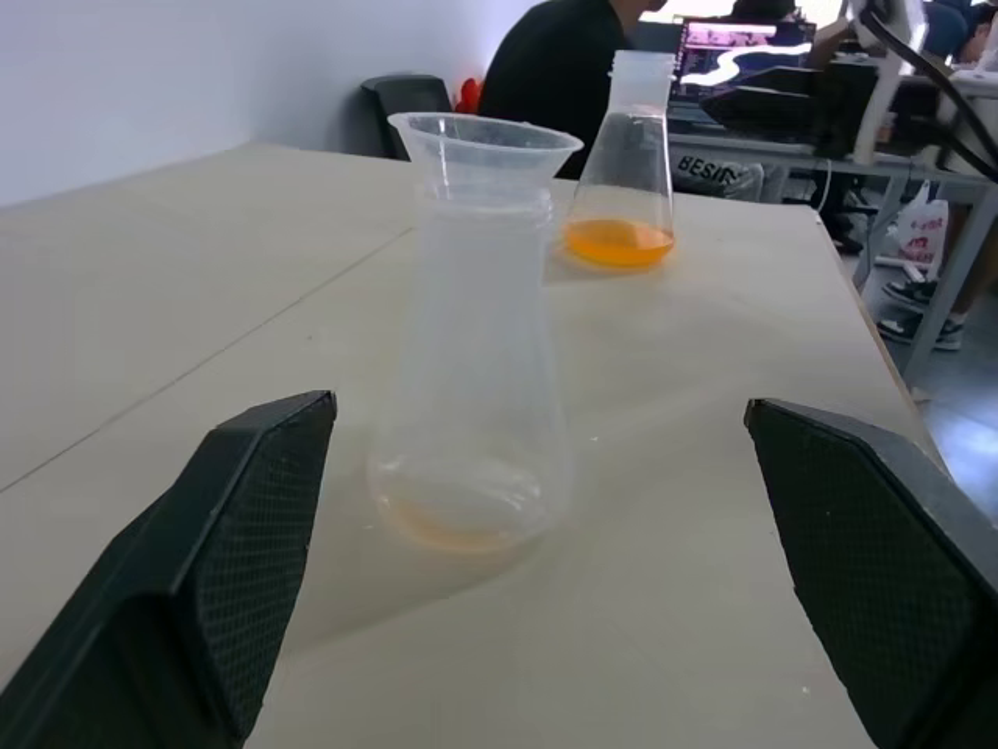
- what depth is the orange liquid at (612, 242) at
(in millimeters)
= 490
- What length does the orange liquid at (612, 242) have in millimeters?
= 87
- The orange liquid at (612, 242) less wide than 55 millimeters? (yes/no)
= yes
